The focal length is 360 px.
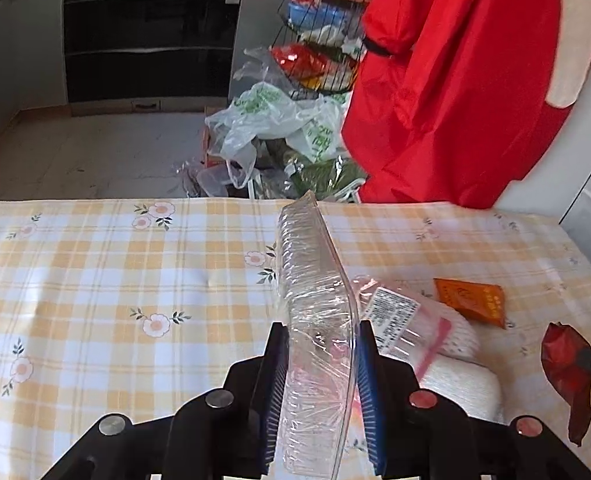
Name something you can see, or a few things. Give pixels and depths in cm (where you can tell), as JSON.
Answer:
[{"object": "clear labelled bag", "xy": [409, 324]}, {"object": "red garment", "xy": [467, 45], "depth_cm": 40.8}, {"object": "checked tablecloth", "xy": [89, 318], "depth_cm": 34.8}, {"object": "oven", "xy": [147, 39], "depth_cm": 147.2}, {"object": "clear plastic clamshell box", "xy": [313, 295]}, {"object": "orange sachet", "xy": [473, 301], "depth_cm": 45.1}]

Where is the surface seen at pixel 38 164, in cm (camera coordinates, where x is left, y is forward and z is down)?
(115.3, 126.8, -32.9)

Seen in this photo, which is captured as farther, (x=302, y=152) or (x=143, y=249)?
(x=302, y=152)

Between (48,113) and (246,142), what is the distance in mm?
1413

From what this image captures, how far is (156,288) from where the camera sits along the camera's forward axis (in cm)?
39.7

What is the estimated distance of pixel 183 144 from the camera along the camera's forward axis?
155.0 cm

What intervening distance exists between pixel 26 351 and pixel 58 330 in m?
0.05

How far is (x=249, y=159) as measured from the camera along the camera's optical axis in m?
1.17

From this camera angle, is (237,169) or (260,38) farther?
(260,38)

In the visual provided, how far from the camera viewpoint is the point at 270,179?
1.24 m

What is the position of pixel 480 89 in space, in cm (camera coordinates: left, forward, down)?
(-27.1, 44.8, -22.5)

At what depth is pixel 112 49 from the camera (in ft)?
4.77

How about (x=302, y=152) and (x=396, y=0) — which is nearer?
(x=396, y=0)

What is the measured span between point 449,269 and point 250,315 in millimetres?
309

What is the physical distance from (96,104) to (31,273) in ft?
5.42

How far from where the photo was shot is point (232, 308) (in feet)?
1.31

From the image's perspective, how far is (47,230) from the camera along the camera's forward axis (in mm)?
424

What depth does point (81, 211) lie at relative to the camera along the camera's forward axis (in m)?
0.46
